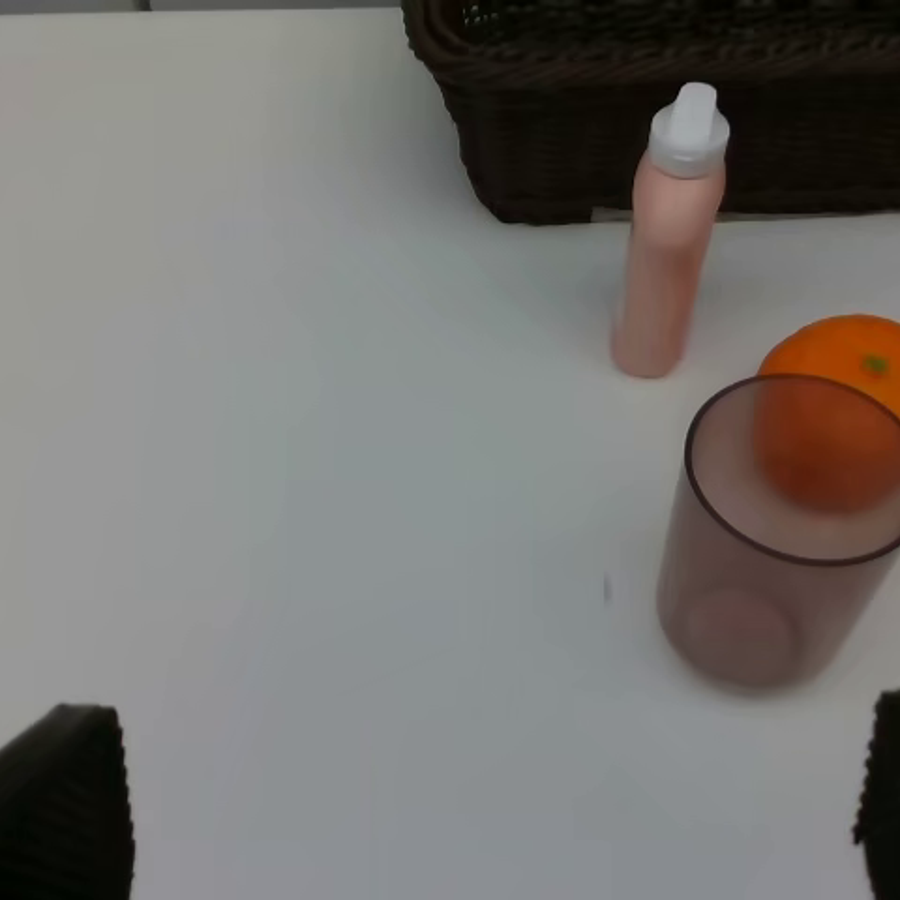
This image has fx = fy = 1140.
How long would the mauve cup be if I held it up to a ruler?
10.5 centimeters.
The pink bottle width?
2.9 centimeters.
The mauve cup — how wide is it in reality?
6.4 centimeters.
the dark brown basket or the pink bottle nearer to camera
The pink bottle.
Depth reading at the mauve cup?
37.9 centimeters.
